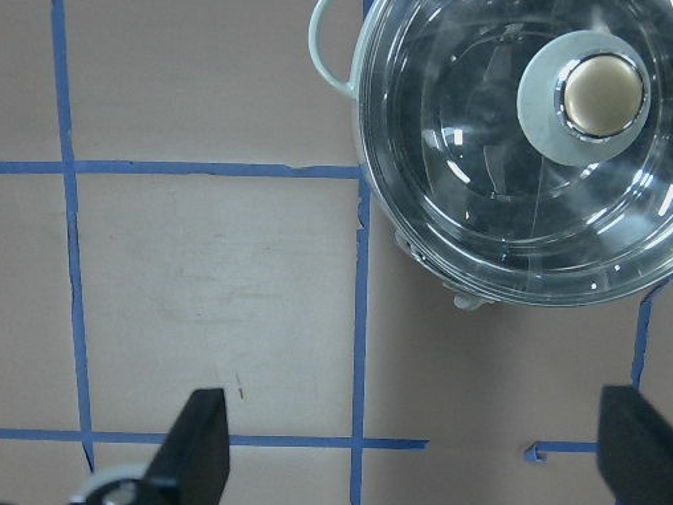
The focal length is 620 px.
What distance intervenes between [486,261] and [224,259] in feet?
0.770

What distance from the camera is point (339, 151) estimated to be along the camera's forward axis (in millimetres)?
496

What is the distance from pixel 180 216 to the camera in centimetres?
51.3

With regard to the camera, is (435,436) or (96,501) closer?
(96,501)

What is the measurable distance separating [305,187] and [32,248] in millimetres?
232

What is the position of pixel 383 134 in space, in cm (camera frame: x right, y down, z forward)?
(2.8, -7.0, 36.6)

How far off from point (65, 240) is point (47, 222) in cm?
2.1

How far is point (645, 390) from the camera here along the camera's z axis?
0.525 m

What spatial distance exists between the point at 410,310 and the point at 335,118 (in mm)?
170

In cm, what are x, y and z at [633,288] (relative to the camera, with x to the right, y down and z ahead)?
(17.6, 2.1, 35.8)

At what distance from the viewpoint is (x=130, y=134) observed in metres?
0.500

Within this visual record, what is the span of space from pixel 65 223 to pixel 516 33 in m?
0.377

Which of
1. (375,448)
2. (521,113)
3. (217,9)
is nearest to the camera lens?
(521,113)

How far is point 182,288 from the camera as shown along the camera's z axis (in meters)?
0.526

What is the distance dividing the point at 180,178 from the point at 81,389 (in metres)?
0.208

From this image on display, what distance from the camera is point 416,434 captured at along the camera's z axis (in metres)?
0.544

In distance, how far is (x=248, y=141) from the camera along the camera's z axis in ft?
1.632

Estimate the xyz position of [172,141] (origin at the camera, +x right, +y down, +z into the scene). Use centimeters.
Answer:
(-13.0, -8.8, 50.0)

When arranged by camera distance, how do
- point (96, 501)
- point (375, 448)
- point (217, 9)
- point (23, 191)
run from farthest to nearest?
point (375, 448) > point (23, 191) > point (217, 9) > point (96, 501)

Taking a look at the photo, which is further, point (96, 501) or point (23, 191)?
point (23, 191)

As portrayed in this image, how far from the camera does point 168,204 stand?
1.676 feet

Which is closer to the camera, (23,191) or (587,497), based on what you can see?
(23,191)

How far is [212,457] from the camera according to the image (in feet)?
0.434
